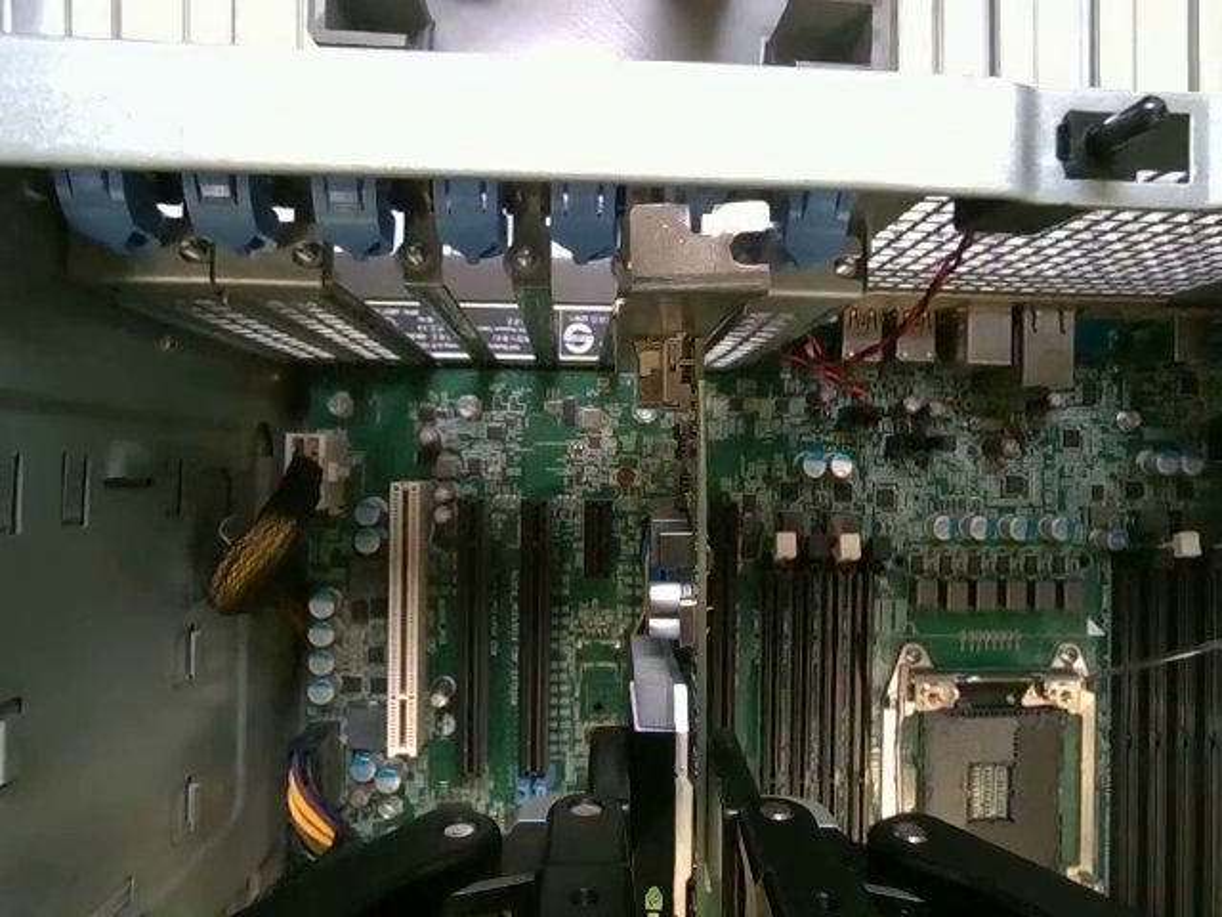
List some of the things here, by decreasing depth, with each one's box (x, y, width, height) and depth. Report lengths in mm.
- green computer motherboard: [307, 342, 915, 539], 255 mm
- multicolored wire bundle: [785, 233, 189, 166], 241 mm
- multicolored wire bundle: [286, 749, 65, 109], 206 mm

